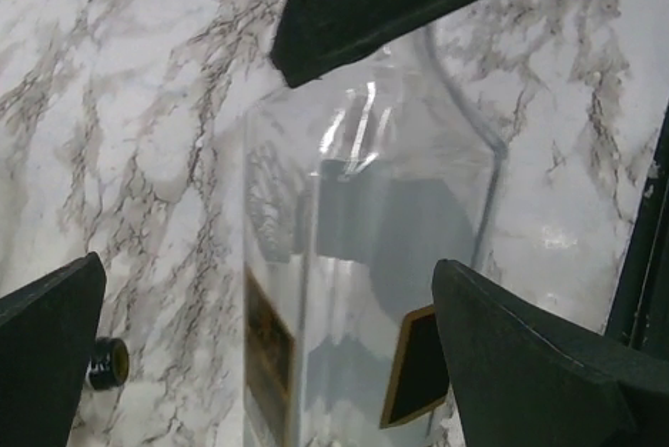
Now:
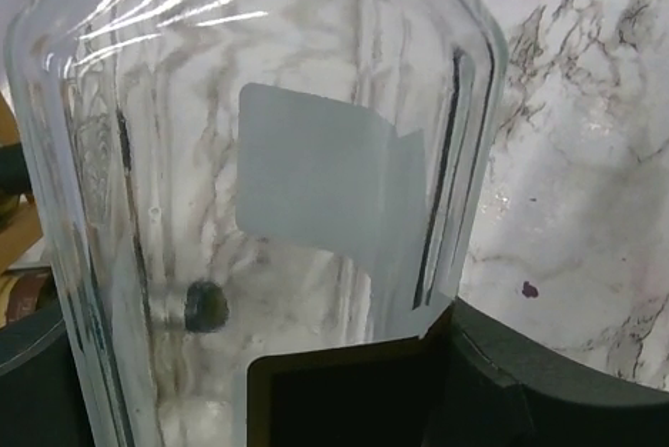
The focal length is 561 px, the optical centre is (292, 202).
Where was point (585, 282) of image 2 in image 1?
hidden
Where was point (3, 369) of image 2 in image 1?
on the gripper
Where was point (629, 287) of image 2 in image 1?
hidden
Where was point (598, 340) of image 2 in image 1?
hidden
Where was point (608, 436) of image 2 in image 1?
on the gripper
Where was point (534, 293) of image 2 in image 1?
hidden
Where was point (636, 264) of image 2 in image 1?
hidden
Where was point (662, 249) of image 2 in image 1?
hidden
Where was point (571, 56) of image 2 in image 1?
hidden
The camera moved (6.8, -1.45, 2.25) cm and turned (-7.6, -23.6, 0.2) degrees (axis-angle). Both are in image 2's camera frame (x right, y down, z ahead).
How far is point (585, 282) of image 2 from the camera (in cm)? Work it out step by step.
In image 1: hidden, so can't triangulate
Depth by eye ≈ 29.6 cm
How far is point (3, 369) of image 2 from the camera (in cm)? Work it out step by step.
In image 1: it moves with the camera, so can't triangulate
Depth by eye ≈ 7.8 cm
